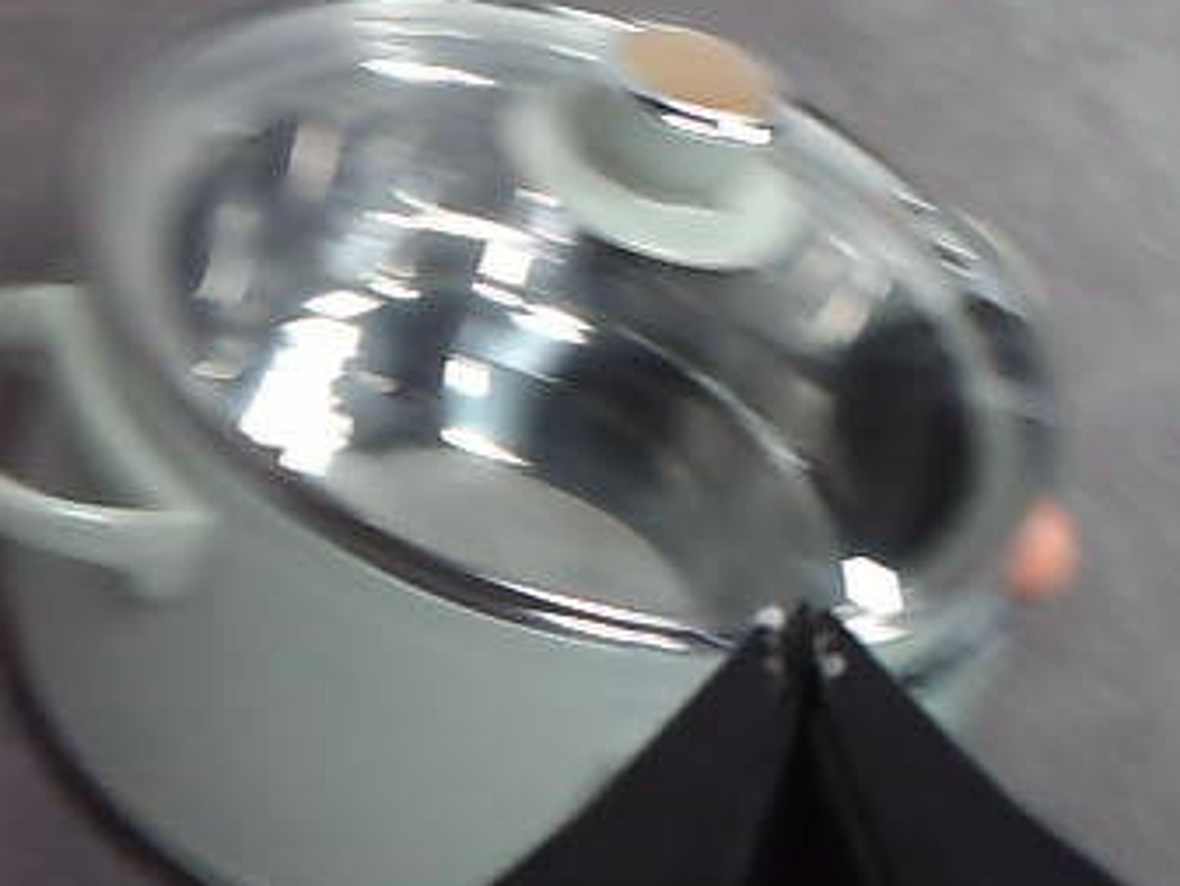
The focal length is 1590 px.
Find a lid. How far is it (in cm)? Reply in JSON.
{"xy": [582, 334], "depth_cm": 46.4}
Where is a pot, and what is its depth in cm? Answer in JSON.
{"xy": [498, 358], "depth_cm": 47.0}
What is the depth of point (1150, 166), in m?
0.892
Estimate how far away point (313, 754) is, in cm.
31.5
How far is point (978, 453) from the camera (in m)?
0.408
